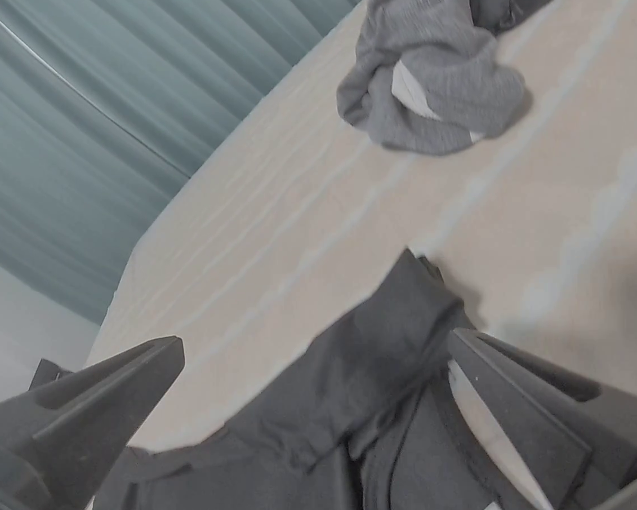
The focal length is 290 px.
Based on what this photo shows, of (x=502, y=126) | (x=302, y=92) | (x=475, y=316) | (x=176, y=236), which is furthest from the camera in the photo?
(x=176, y=236)

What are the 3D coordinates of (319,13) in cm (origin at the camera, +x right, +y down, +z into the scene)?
(1.3, -106.7, 101.7)

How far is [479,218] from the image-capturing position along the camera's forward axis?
163 mm

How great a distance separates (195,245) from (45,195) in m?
1.592

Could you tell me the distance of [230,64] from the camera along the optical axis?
43.23 inches

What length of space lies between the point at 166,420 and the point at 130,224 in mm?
1592

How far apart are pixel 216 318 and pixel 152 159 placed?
52.99 inches

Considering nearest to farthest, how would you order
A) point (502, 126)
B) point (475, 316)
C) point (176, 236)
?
point (475, 316), point (502, 126), point (176, 236)

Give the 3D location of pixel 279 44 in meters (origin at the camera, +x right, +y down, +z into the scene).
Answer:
(-0.176, -0.933, 1.080)

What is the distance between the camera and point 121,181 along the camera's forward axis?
1.347 meters

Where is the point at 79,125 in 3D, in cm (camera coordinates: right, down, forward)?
(-122.3, -59.7, 109.8)

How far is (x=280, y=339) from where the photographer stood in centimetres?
23.7

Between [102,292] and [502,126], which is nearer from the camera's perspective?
[502,126]

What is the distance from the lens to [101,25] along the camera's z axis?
2.732ft

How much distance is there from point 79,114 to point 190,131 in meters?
0.602

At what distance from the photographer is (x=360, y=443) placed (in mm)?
143

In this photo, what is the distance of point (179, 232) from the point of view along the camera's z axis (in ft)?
2.258

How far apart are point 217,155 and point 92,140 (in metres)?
0.854

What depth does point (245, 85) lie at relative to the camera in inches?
46.29

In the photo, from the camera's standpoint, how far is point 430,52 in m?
0.173

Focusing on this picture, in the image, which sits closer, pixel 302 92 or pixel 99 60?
pixel 302 92

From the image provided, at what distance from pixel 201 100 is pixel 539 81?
1.379 m

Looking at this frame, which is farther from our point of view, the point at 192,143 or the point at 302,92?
the point at 192,143
